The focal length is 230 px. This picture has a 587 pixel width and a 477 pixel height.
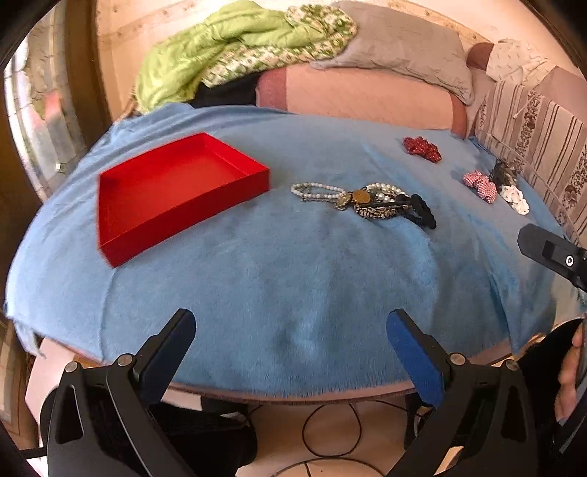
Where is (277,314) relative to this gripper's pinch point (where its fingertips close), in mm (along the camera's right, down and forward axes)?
(-13, 25, 58)

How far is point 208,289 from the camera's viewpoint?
7.93 inches

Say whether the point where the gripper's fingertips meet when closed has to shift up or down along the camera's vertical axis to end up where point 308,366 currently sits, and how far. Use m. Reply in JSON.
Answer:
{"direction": "down", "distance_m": 0.062}

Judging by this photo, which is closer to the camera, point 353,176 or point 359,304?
point 359,304

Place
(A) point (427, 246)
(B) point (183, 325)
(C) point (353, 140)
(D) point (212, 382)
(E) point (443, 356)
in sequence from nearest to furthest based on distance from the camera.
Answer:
(E) point (443, 356), (B) point (183, 325), (D) point (212, 382), (A) point (427, 246), (C) point (353, 140)

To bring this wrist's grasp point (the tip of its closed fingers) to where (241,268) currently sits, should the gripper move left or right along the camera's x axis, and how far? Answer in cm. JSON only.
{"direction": "left", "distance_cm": 4.9}

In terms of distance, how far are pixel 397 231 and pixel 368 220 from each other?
0.039 metres

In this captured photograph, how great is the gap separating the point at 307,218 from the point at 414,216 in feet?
0.467

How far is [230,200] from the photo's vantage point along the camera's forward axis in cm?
27.7

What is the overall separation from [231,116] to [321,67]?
1.125ft

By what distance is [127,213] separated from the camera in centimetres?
26.8

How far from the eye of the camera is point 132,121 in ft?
1.799

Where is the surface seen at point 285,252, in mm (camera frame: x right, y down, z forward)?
(-6, 8, 233)

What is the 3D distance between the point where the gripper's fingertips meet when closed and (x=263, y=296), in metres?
0.074

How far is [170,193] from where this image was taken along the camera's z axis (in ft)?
0.989

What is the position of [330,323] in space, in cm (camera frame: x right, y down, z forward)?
(3.3, 6.7, 18.3)

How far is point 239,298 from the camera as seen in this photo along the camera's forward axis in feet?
0.646

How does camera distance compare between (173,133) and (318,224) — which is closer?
(318,224)

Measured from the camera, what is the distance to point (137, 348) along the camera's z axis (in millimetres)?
159

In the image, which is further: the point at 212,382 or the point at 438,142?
the point at 438,142

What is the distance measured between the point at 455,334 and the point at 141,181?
1.650 feet

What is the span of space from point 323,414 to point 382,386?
0.400 metres

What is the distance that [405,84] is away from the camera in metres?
0.571

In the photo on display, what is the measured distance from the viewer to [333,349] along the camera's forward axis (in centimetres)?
17.0

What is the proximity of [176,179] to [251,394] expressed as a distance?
33.4 cm

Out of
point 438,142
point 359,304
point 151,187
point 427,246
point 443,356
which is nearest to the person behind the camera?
point 443,356

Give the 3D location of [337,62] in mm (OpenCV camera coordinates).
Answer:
(149, -596, 548)
